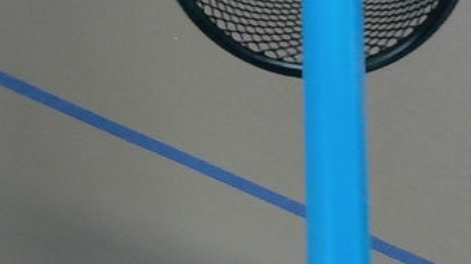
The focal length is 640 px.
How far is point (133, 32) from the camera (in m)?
0.322
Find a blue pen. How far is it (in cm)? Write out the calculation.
Location: (337, 158)
Opposite edges: (305, 162), (366, 160)
Span in pixels = sqrt((366 - 305)**2 + (162 - 160)**2) = 61 px
Actual span ~ 1.3 cm
Distance = focal length * actual span / span in pixels = 640 * 1.3 / 61 = 13.6 cm
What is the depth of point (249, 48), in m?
0.215
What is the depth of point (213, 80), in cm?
33.2
